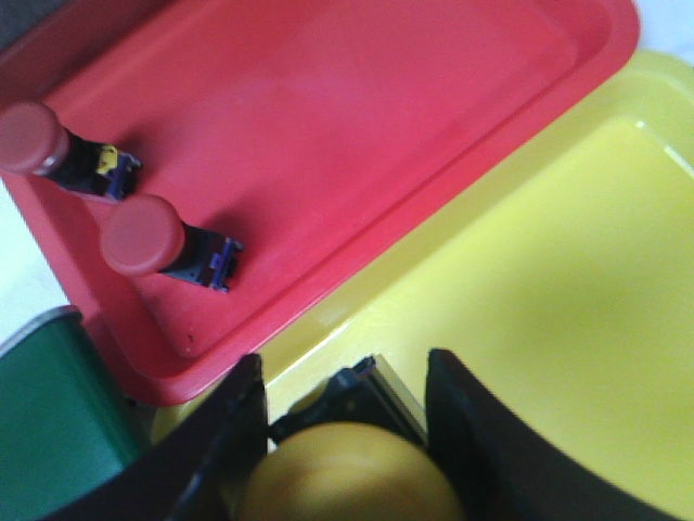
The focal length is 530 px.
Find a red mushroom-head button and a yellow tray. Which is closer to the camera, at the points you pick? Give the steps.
Red mushroom-head button: at (143, 233), depth ≈ 24.0 cm
Yellow tray: at (553, 276), depth ≈ 27.7 cm
Compare the depths: 24.0 < 27.7
Closer to the camera: red mushroom-head button
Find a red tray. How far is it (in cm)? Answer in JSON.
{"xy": [299, 127], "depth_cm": 32.3}
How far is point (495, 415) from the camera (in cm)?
8.6
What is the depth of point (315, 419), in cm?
11.2
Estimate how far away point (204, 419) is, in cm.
8.6
